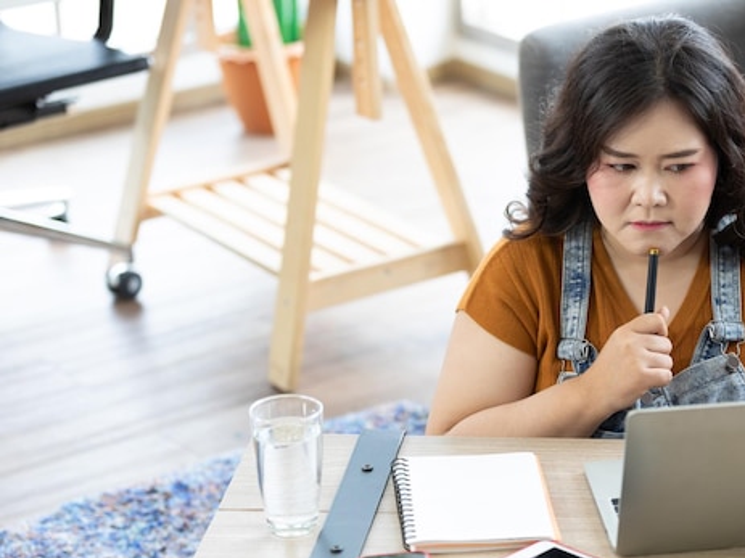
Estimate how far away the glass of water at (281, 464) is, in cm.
255.5
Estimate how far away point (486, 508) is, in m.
2.620
